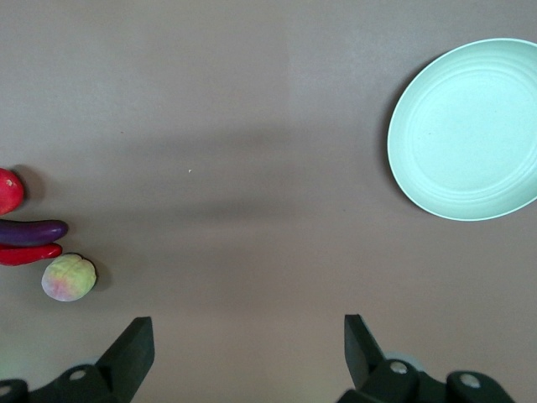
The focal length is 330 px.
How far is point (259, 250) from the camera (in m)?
0.522
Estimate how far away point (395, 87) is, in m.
0.424
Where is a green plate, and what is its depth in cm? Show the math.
Location: (463, 132)
Opposite edges: (462, 46), (462, 219)
Apparent size = 219 − 46 = 173 px
Real size ≈ 22.0 cm
Distance from the camera = focal length × real size / apparent size = 330 × 22.0 / 173 = 42.0 cm
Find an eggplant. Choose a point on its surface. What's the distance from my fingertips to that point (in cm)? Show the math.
Where the fingertips would meet: pixel (249, 321), depth ≈ 16.4 cm
Eggplant: pixel (15, 232), depth ≈ 53.3 cm
Forward = object depth − fingertip depth = 53.3 − 16.4 = 36.9 cm
Right of the fingertips ≈ -41.2 cm
Down from the fingertips ≈ -1.0 cm
Distance = √(forward² + right² + down²) = √(36.9² + (-41.2)² + (-1.0)²) = 55.3 cm
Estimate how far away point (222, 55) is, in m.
0.442
